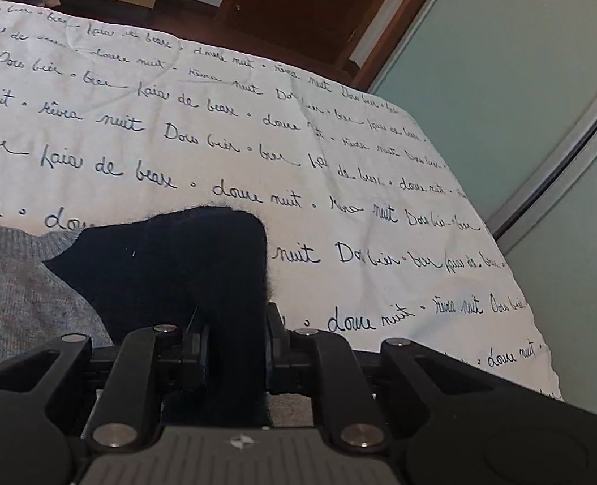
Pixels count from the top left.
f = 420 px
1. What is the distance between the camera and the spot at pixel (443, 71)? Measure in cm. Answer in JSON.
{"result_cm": 120.5}
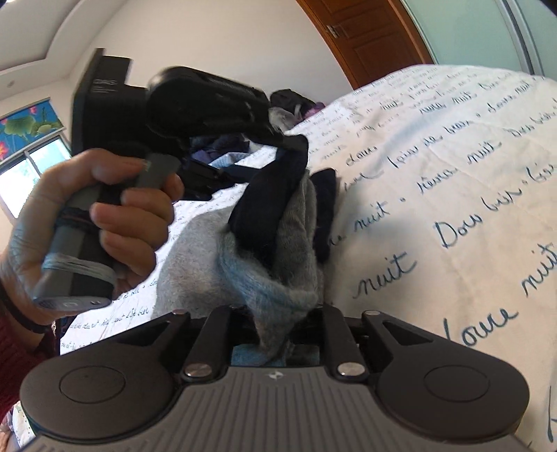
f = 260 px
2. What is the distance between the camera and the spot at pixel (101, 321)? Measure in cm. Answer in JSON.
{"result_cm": 43.6}
